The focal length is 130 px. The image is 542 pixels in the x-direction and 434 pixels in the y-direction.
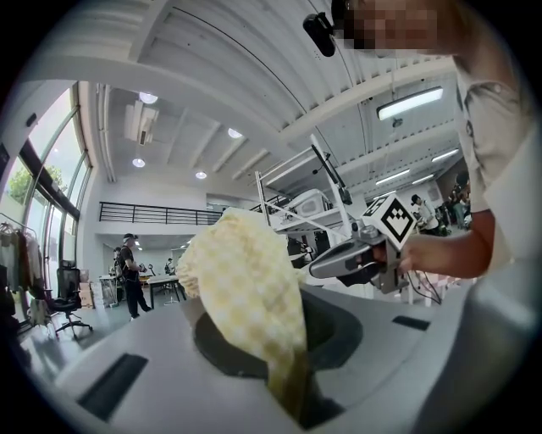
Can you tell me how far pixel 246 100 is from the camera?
1.17 m

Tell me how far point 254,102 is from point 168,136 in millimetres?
5490

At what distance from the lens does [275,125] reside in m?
1.63

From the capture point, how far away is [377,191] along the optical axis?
497.1 centimetres

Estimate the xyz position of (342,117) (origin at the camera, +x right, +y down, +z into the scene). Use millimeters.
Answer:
(1088, -1553, 1533)

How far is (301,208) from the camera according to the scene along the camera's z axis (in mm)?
1045

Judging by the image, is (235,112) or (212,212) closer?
(235,112)

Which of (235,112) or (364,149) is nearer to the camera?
(235,112)

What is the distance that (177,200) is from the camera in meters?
5.52

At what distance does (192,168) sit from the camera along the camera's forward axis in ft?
21.02

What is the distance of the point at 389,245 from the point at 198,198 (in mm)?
7639

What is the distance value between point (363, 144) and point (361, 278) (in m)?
3.17

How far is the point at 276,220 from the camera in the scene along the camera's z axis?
5.00 meters

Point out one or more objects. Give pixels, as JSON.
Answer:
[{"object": "ceiling", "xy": [255, 77]}, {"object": "cloth", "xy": [241, 289]}]

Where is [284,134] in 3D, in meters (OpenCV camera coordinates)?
(0.175, -1.233, 1.696)

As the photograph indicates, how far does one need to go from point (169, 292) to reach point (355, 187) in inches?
312.27

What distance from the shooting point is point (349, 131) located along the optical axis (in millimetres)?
1834

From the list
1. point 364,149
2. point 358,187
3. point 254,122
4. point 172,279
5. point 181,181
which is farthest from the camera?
point 181,181
